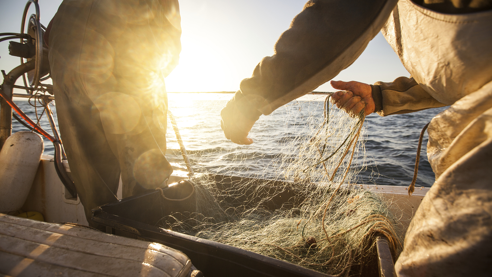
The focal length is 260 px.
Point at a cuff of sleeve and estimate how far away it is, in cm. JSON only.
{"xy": [246, 107], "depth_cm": 63.9}
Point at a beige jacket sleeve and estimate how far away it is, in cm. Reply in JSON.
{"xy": [401, 97], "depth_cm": 77.6}
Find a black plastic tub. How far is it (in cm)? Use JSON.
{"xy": [196, 248], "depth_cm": 61.0}
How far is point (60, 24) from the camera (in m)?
0.802
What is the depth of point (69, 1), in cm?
81.0
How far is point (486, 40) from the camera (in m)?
0.377
